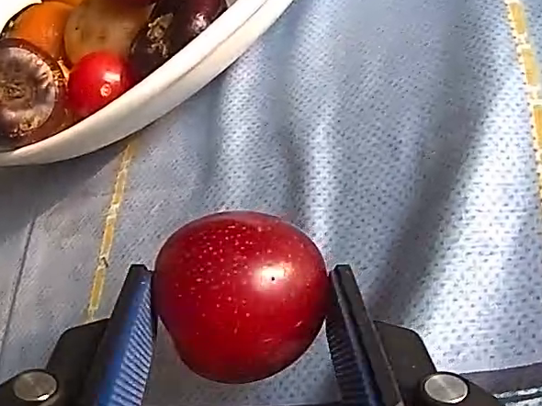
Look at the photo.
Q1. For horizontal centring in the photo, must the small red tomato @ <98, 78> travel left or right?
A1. right

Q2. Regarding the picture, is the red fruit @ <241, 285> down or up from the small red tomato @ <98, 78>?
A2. down

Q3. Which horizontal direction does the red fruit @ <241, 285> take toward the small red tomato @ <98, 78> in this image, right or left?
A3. left

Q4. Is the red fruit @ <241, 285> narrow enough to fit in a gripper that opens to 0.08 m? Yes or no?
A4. yes

